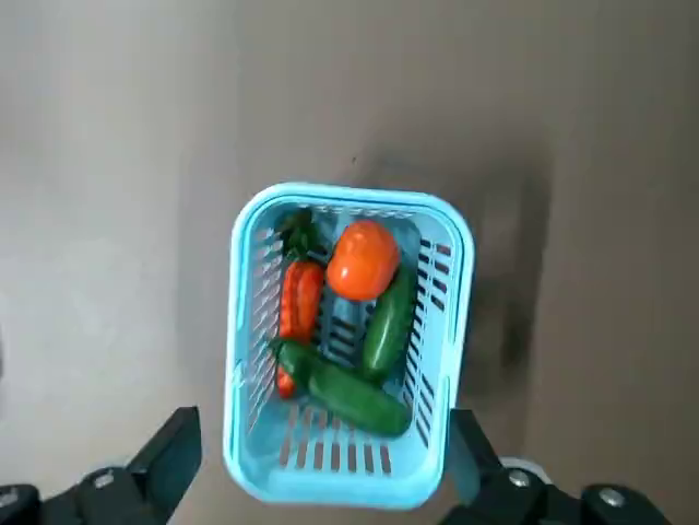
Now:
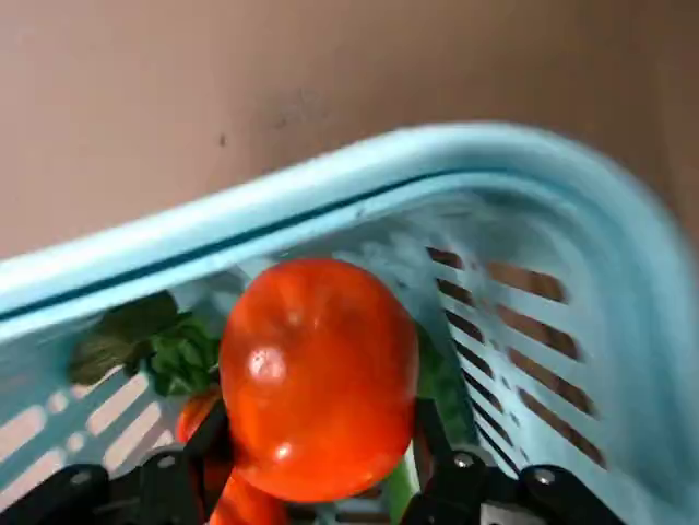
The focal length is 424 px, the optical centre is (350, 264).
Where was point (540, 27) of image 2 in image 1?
[507, 166]
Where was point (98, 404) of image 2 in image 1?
[273, 241]
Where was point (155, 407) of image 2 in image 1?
[280, 258]
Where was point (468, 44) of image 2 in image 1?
[473, 160]
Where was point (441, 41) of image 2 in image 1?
[462, 155]
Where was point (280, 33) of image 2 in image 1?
[396, 125]
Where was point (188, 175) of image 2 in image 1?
[332, 167]
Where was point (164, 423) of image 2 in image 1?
[280, 267]
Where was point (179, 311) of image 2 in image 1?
[311, 221]
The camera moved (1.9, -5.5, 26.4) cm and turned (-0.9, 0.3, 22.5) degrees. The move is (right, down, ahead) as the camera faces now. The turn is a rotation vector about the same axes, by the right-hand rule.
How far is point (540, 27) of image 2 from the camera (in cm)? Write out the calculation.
In image 1: (507, 166)
Lens distortion: small
With the camera's turn undone = (507, 166) rotated by (0.9, -0.3, -22.5) degrees = (454, 107)
Shift in x = 454 − 540 = -86 px
Pixels from centre = 454 − 350 = 104 px
Depth = (focal length × move right − pixels from centre × move ahead) / shift = (424 × 1.9 − 104 × 26.4) / (-86) = (805.6 − 2745.6) / (-86) = -1940 / (-86) = 22.6 cm
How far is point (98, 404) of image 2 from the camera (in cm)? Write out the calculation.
In image 1: (273, 241)
Lens distortion: small
With the camera's turn undone = (273, 241) rotated by (0.9, -0.3, -22.5) degrees = (266, 266)
Shift in x = 266 − 98 = 168 px
Pixels from centre = 266 − 350 = -84 px
Depth = (focal length × move right − pixels from centre × move ahead) / shift = (424 × 1.9 − (-84) × 26.4) / 168 = (805.6 − (-2217.6)) / 168 = 3023.2 / 168 = 18.0 cm
